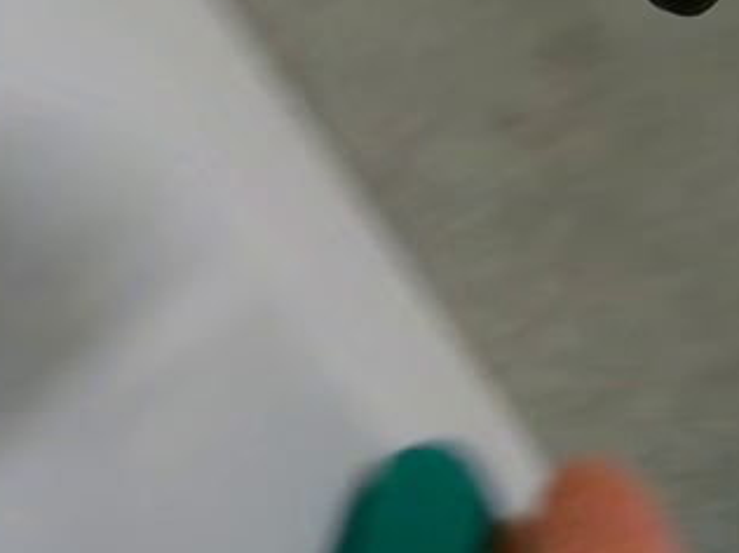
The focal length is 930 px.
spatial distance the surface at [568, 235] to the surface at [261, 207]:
0.219 m
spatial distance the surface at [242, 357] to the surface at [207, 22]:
0.238 m
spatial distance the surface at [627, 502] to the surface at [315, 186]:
0.271 m
